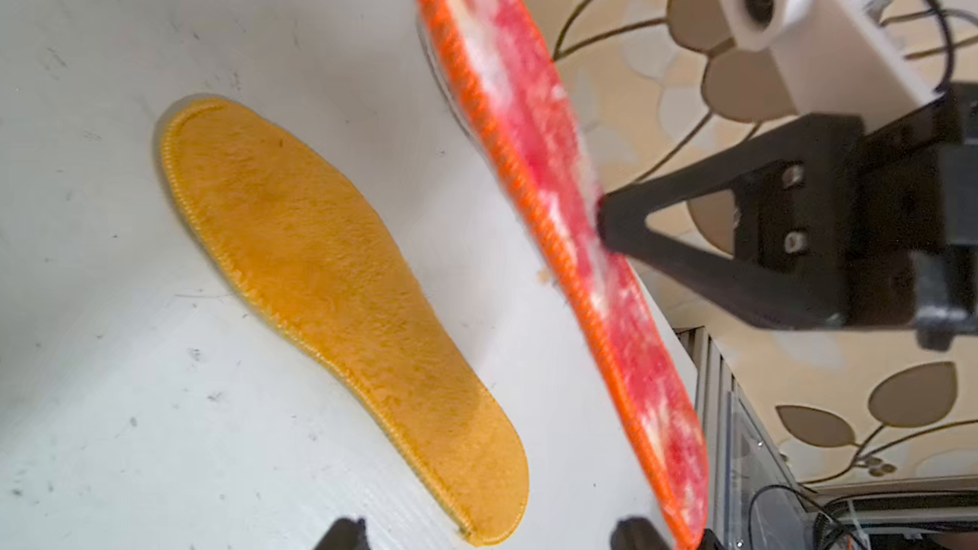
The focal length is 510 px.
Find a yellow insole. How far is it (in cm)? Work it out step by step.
Position in the image: (296, 240)
Edge pixels: (184, 108), (525, 506)
Size in pixels = √((525 − 184)² + (506 − 108)²) = 524 px
Actual size ≈ 23.9 cm
Depth = focal length × actual size ÷ size in pixels = 510 × 23.9 ÷ 524 = 23.3 cm
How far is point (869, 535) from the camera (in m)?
0.618
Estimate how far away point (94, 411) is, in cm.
15.6
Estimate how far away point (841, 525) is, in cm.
61.0
